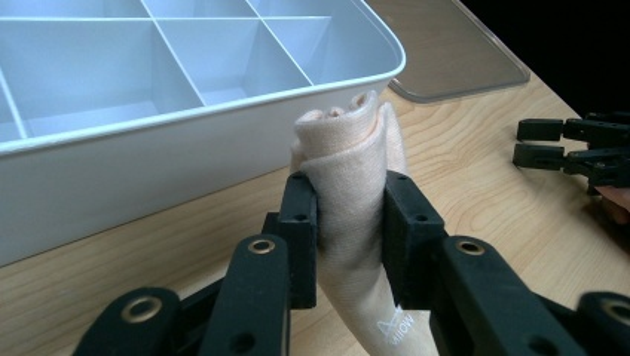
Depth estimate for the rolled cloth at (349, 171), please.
approx. 8.4 centimeters
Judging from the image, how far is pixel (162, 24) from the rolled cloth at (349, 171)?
approx. 13.5 centimeters
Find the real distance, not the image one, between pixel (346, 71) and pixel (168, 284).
approx. 17.3 centimeters
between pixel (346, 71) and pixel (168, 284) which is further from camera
pixel (346, 71)
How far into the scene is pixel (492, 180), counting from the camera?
approx. 29.6 centimeters
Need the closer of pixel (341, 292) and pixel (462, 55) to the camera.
pixel (341, 292)
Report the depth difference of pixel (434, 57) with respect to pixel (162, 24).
approx. 22.9 centimeters
